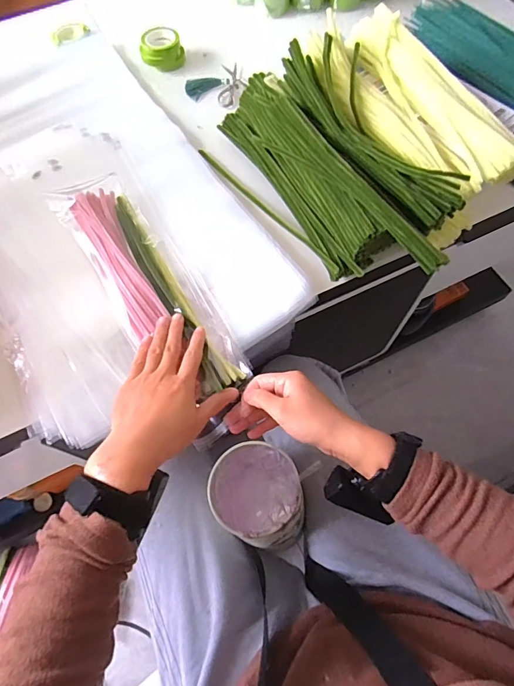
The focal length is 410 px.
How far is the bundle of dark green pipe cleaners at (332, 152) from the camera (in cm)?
50.1
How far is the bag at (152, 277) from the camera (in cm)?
47.5
